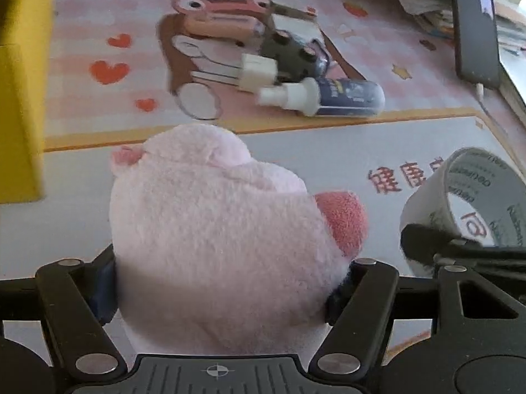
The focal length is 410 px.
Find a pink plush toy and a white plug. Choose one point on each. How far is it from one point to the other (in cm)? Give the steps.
Pink plush toy: at (218, 237), depth ≈ 10.2 cm
White plug: at (257, 72), depth ≈ 33.9 cm
Offset across the image ≈ 8.9 cm
Depth offset = 33.9 - 10.2 = 23.7 cm
Distance = sqrt(offset across the image^2 + depth offset^2) = sqrt(8.9^2 + 23.7^2) = 25.3 cm
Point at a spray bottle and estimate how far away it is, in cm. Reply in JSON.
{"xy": [329, 96], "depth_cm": 33.0}
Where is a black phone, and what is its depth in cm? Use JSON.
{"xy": [475, 33], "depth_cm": 45.6}
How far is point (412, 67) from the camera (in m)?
0.456
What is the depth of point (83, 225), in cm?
24.0
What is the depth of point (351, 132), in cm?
34.9
